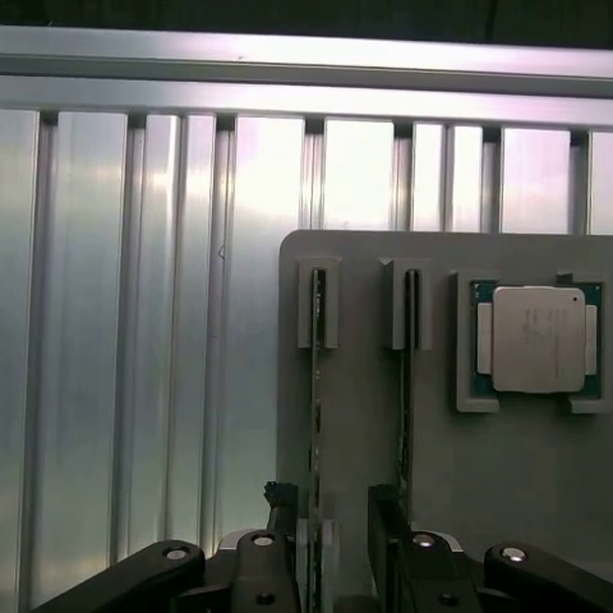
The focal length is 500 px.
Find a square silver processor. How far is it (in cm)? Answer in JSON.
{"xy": [537, 337], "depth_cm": 20.2}
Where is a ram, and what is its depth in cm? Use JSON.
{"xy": [317, 385], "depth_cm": 20.1}
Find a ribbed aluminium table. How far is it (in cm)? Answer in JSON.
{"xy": [95, 385], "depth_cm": 22.2}
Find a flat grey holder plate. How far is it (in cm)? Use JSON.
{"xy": [464, 485], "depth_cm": 21.3}
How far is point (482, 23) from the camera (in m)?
1.10
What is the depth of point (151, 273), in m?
0.22
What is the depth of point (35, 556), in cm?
22.1
